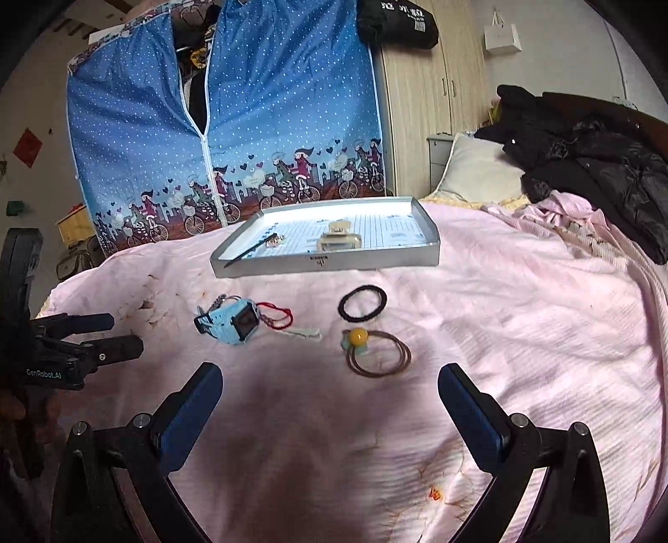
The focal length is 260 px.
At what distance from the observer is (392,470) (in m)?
0.125

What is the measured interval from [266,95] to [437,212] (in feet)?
2.890

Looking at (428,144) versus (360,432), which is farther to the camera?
(428,144)

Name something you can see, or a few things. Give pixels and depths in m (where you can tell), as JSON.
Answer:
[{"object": "black hair tie", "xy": [362, 304]}, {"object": "grey tray", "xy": [326, 262], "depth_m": 0.349}, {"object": "red cord", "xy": [278, 322]}, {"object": "yellow bead", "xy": [358, 337], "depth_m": 0.232}]

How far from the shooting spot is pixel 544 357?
156 millimetres

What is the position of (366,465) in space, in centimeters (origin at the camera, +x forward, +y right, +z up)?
(13.2, 2.2, -12.4)

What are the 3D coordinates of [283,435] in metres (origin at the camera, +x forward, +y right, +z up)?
(0.155, -0.036, -0.116)

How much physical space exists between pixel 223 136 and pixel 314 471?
3.720ft

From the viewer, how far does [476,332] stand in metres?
0.218

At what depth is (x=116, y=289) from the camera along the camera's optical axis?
393mm

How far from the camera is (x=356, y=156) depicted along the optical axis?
1.091m

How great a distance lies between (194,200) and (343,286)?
977mm

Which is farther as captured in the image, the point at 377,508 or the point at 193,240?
the point at 193,240

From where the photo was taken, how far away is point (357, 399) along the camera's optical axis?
18.1cm

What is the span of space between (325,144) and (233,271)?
84.6 centimetres

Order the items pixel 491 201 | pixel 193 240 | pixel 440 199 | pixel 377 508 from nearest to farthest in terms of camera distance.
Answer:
pixel 377 508 < pixel 193 240 < pixel 491 201 < pixel 440 199

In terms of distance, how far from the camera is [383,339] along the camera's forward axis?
0.789 ft

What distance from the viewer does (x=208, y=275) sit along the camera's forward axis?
40.0 cm
